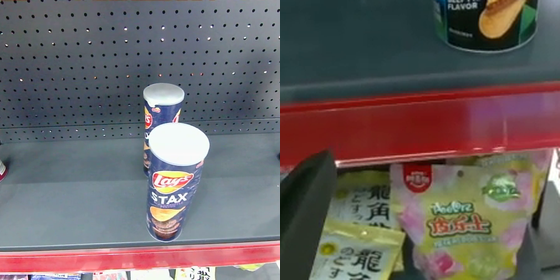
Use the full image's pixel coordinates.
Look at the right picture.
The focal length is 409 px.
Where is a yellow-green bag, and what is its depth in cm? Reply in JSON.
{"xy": [463, 220], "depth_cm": 49.7}
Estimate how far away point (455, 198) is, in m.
0.486
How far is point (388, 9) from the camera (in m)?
0.291
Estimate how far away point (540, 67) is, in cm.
23.5
